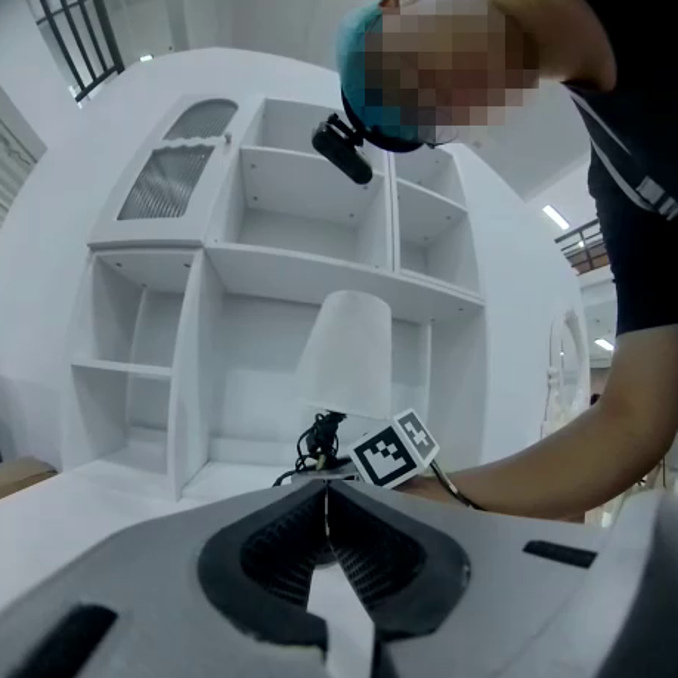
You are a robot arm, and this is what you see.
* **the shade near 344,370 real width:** 11 cm
